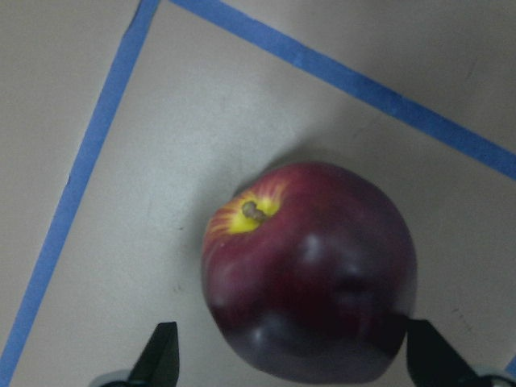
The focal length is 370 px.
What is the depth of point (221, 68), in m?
0.166
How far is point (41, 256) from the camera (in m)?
0.191
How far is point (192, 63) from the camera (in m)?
0.167
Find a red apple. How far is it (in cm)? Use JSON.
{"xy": [309, 255], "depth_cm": 12.9}
